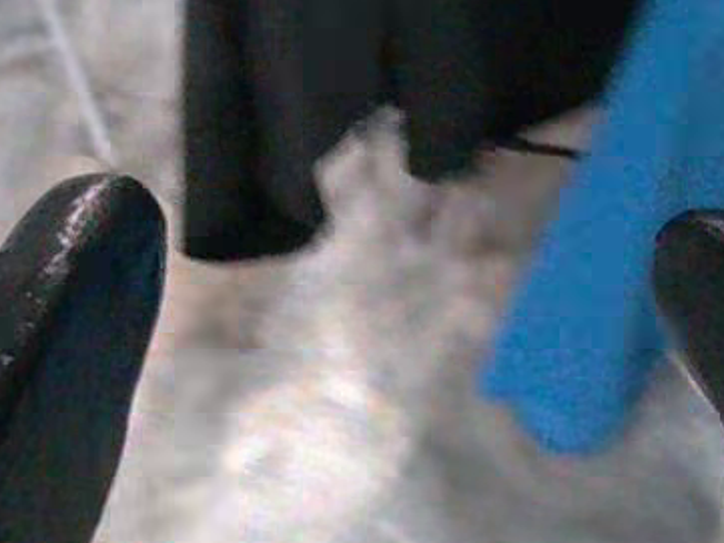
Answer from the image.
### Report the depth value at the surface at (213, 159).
54.5 centimeters.

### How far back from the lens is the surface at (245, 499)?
86.0 centimeters.

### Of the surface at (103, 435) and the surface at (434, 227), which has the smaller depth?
The surface at (103, 435).

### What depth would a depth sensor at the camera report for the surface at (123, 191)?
9.2 centimeters.

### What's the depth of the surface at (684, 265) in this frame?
9.5 centimeters.

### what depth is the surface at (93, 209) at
8.5 centimeters.

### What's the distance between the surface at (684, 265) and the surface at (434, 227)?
102.9 centimeters.

